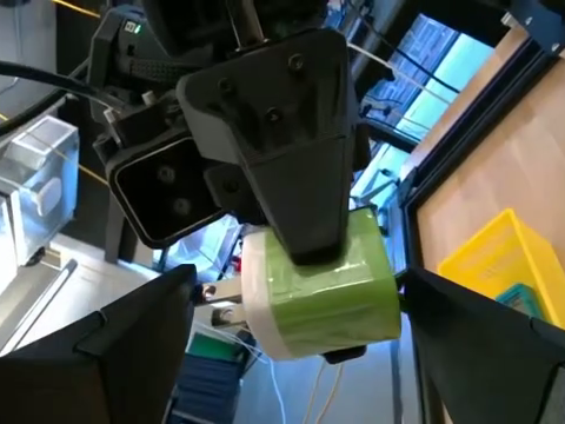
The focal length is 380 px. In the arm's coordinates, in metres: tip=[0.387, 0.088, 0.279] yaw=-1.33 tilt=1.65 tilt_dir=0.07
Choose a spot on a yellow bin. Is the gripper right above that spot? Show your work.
Yellow bin: pixel (504, 258)
Spot straight below the gripper: right of the image
Offset right in the image ≈ 0.041 m (measured parallel to the ground, though from here the point appears left of the landing spot)
Offset up in the image ≈ 0.294 m
Image right, in the arm's axes = (cos(yaw), sin(yaw)) = (cos(-1.33), sin(-1.33)) = (0.238, -0.971)
Image up, in the arm's axes = (-sin(yaw), cos(yaw)) = (0.971, 0.238)
Move = offset right · image right + offset up · image up = 0.041 · (0.238, -0.971) + 0.294 · (0.971, 0.238) = (0.295, 0.030) m
Goal = tip + move = (0.387, 0.088) + (0.295, 0.030) = (0.682, 0.118) m
Distance to move = √(0.295² + 0.030²) = 0.297 m
Lined up (within 0.02 m)? 0.297 ≥ 0.02, so no
